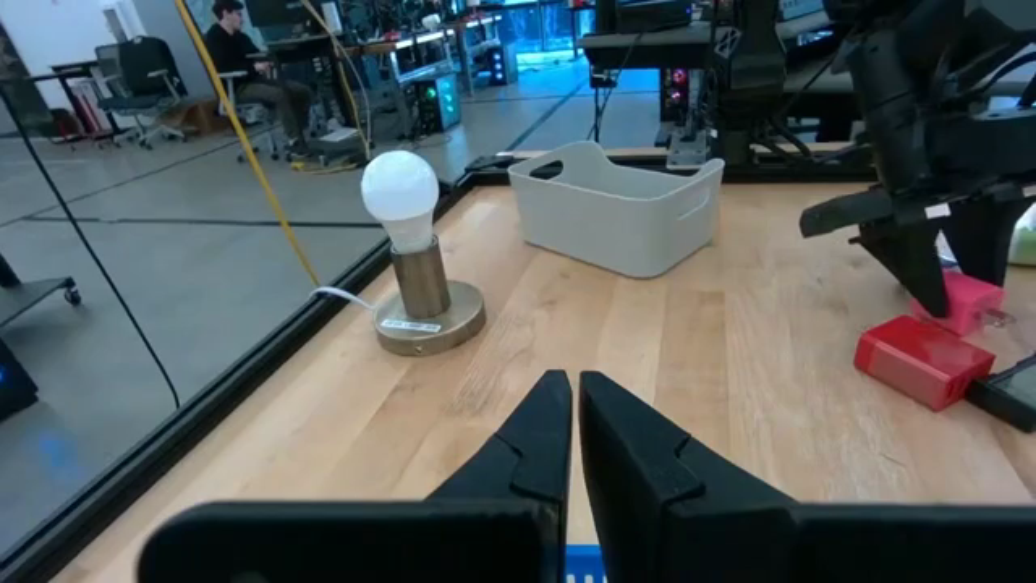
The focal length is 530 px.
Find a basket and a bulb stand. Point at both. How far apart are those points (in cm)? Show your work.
Basket: pixel (624, 217), depth ≈ 47.7 cm
Bulb stand: pixel (429, 318), depth ≈ 44.8 cm
Difference in the image plane ≈ 19.4 cm
Depth difference = 47.7 - 44.8 = 2.9 cm
Total distance = √(difference in the image plane² + depth difference²) = √(19.4² + 2.9²) = 19.6 cm
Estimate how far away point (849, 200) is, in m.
0.349
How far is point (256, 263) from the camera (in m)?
2.687
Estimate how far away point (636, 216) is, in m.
0.467
